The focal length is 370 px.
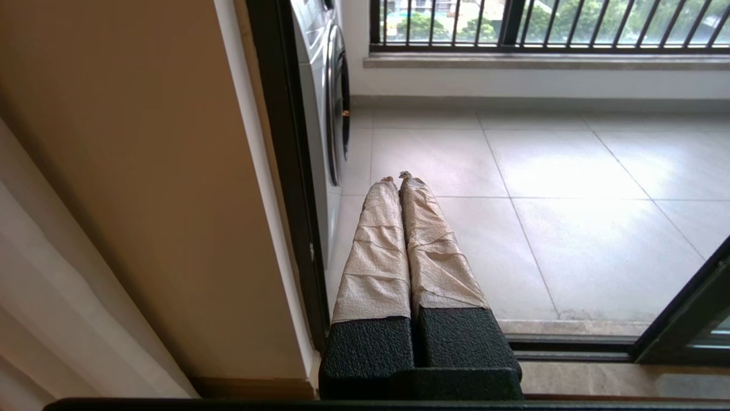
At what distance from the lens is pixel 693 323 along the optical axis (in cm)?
94.7

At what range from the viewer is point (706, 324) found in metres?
0.938
